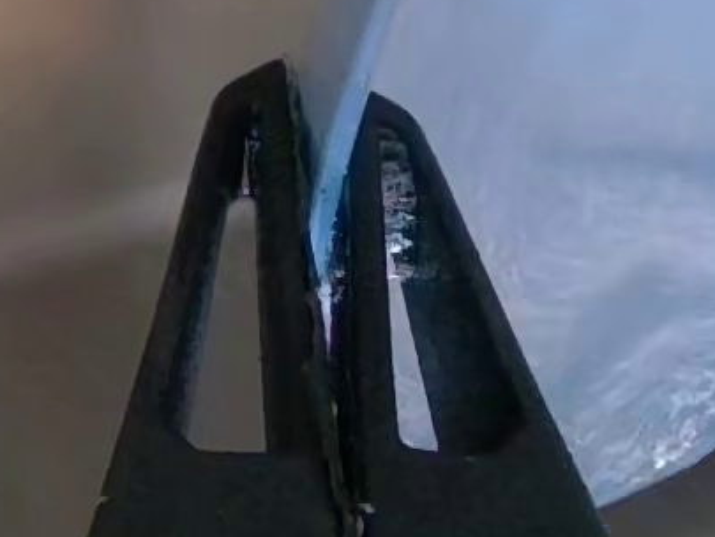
Query: What's the range from the camera to the point at (126, 92)? I need it in cm. Answer in JSON.
Result: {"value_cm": 38.2}
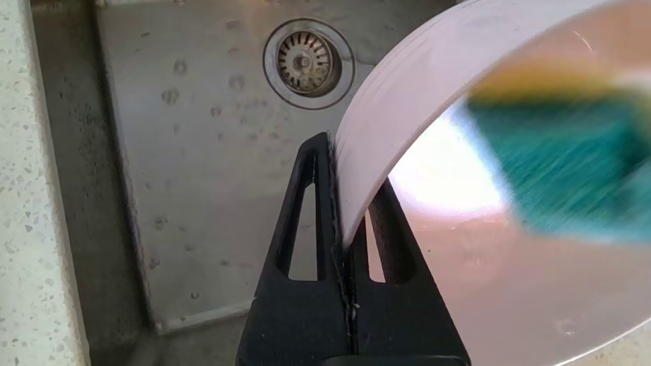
Query: What's the range from the camera to the bowl seen at (529, 297)? I need it in cm. Answer in JSON.
Result: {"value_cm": 17.3}
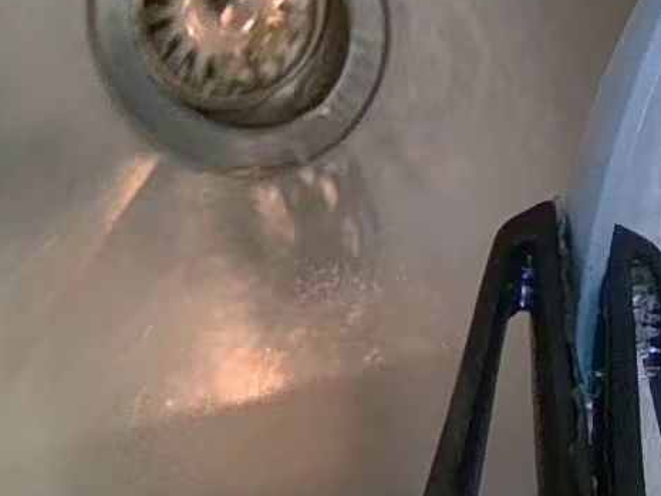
Query: What's the range from the camera to the point at (107, 205)? I need it in cm. Answer in JSON.
Result: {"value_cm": 35.7}
